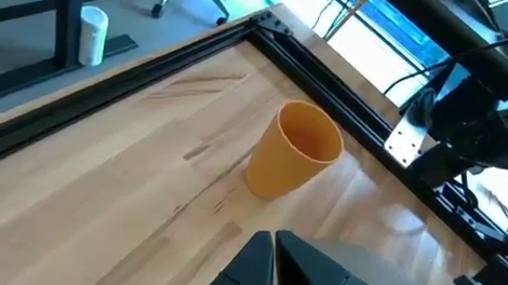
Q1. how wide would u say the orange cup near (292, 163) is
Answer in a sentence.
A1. The width of the orange cup near (292, 163) is 68 mm.

